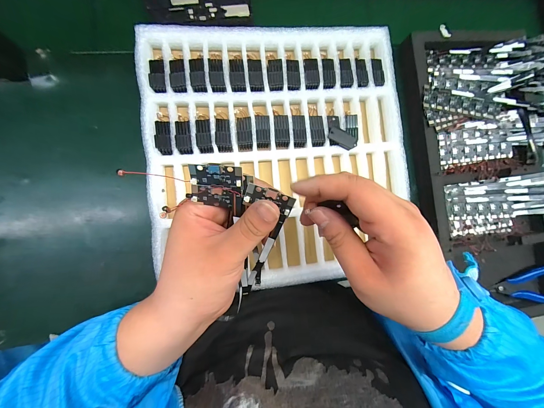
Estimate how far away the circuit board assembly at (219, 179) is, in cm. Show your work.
Edge pixels: (190, 183), (243, 184)
True span ≈ 3.7 cm
Span in pixels = √((243 - 190)² + (184 - 183)²) = 53 px
Focal length ≈ 240 px
Distance = focal length · true span / span in pixels = 240 · 3.7 / 53 = 16.8 cm
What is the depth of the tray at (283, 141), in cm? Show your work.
Edge pixels: (146, 155), (405, 155)
True span ≈ 36.3 cm
Span in pixels = 405 - 146 = 259 px
Distance = focal length · true span / span in pixels = 240 · 36.3 / 259 = 33.6 cm
